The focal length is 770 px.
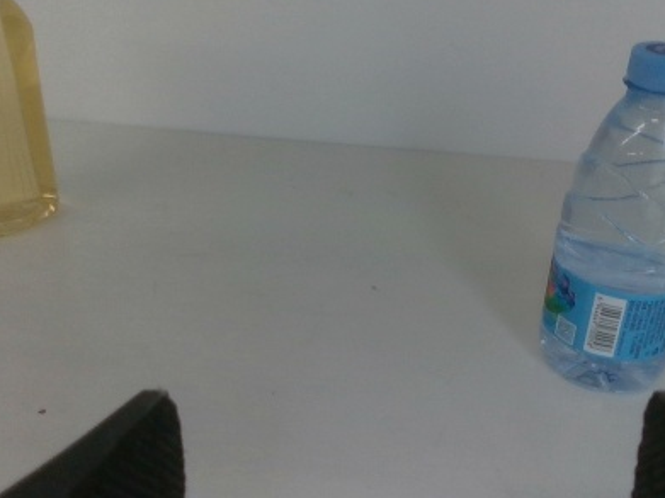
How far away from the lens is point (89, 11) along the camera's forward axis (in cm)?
62.4

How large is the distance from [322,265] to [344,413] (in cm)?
13.2

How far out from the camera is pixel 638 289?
0.350m

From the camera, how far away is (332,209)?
546 mm

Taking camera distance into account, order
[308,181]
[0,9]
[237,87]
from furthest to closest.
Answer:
[237,87]
[308,181]
[0,9]

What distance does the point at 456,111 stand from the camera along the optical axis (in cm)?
63.7

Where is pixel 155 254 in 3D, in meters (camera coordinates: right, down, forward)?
(-0.109, 0.003, 0.482)

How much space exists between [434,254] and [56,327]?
0.754ft

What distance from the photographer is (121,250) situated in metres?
0.482

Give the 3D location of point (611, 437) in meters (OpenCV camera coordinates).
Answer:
(0.130, 0.088, 0.355)

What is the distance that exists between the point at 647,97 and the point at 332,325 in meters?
0.200

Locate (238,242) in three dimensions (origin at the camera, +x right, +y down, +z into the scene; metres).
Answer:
(-0.060, -0.004, 0.499)

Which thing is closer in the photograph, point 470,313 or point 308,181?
point 470,313

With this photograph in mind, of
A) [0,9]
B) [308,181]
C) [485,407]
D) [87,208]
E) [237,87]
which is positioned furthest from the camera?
[237,87]

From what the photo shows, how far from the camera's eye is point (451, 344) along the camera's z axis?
0.414 meters

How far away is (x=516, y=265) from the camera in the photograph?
49.1 cm

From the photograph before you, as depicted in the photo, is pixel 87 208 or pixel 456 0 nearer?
pixel 87 208

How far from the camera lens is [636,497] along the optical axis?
0.117 m

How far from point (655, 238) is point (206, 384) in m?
0.221

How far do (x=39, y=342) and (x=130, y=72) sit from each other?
0.316 m

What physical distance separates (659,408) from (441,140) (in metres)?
0.558

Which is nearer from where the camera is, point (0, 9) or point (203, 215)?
point (0, 9)

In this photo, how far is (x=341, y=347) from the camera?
407mm
